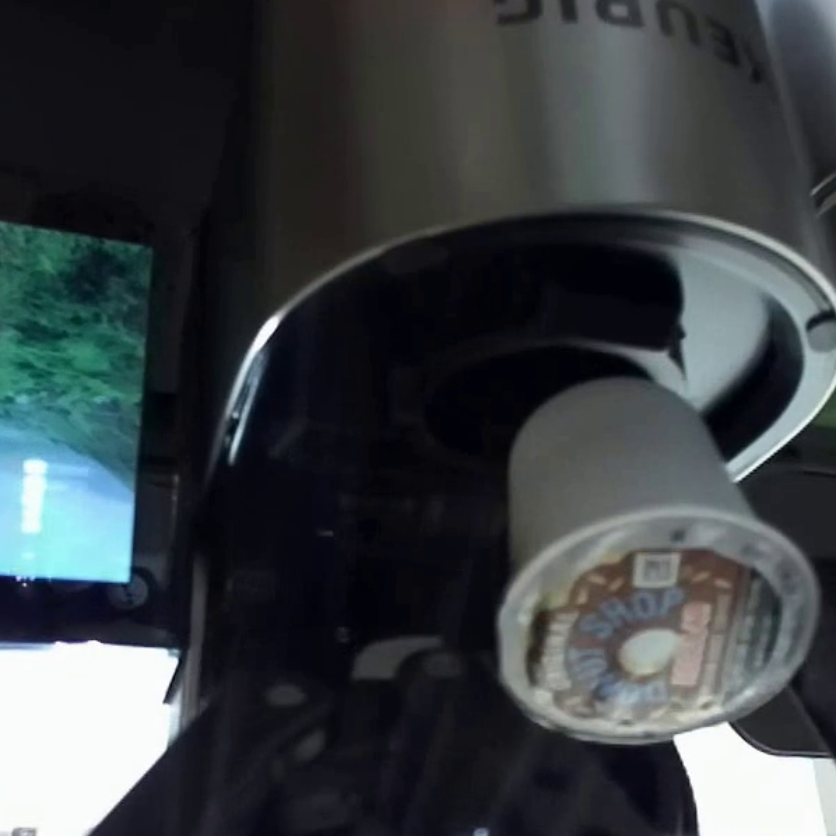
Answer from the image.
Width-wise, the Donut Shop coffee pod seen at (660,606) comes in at 43 millimetres.
